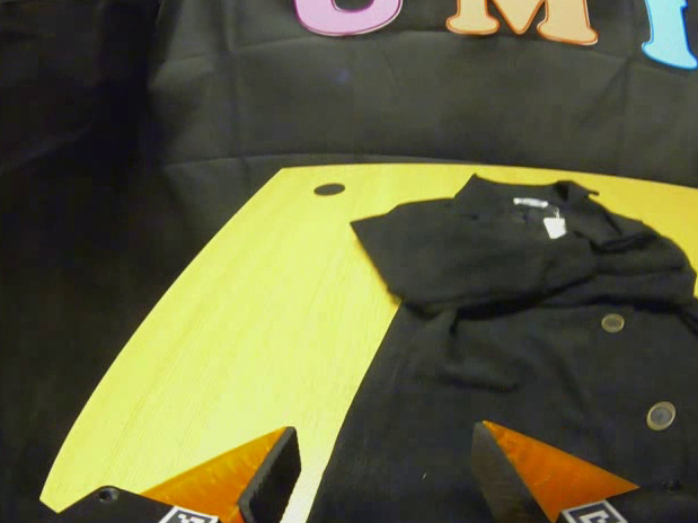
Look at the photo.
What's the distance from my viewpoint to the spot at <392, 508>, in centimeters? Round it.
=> 16cm.
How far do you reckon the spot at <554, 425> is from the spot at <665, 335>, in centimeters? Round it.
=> 16cm.
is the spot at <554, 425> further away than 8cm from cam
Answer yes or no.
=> Yes.
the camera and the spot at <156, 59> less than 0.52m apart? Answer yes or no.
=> No.
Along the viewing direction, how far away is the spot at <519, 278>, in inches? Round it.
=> 11in.
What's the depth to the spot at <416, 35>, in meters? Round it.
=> 0.64m.
